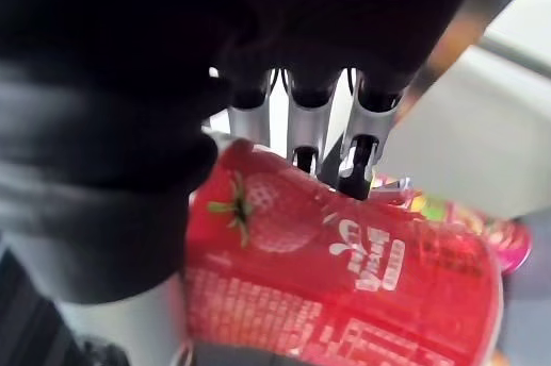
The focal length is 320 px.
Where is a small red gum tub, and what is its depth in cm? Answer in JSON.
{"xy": [343, 290], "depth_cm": 9.1}
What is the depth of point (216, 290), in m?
0.090
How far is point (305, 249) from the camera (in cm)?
9.3
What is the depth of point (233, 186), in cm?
9.3
